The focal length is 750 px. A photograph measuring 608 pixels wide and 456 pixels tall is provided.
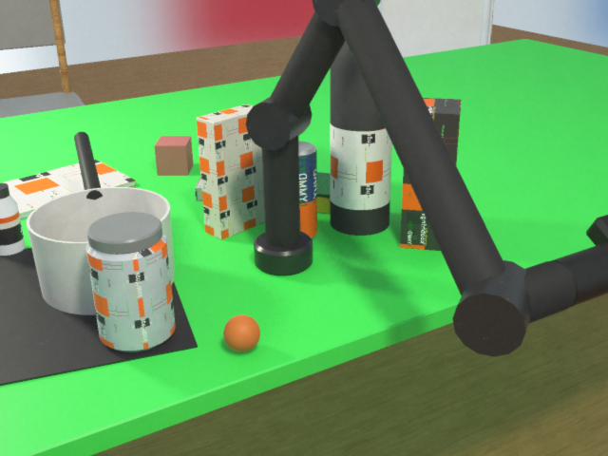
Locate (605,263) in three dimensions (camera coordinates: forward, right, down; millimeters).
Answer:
(667, 269, 32)

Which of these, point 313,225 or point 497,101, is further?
point 497,101

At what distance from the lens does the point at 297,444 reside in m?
1.670

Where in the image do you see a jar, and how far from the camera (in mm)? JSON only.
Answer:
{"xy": [130, 281], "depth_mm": 765}

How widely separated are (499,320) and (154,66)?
15.842 ft

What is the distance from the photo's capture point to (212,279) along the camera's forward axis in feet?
3.138

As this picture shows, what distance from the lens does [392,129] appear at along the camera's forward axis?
0.718 m

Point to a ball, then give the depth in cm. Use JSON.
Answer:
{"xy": [241, 333], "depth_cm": 78.5}

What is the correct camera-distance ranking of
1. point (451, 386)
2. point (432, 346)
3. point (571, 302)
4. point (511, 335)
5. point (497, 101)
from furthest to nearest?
point (432, 346), point (451, 386), point (497, 101), point (571, 302), point (511, 335)

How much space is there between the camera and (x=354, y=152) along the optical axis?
101.8 centimetres

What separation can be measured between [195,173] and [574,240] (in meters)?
0.637

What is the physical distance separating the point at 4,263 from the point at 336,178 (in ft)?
1.527

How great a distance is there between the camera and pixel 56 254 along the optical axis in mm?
848

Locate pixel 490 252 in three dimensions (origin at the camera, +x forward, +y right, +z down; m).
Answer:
(0.641, 0.160, 0.021)

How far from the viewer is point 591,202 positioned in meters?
1.164

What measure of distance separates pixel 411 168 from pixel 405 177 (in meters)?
0.293

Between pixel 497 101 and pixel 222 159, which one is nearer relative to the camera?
pixel 222 159

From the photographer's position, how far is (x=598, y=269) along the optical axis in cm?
66.1

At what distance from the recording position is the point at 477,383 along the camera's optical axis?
1.862 metres
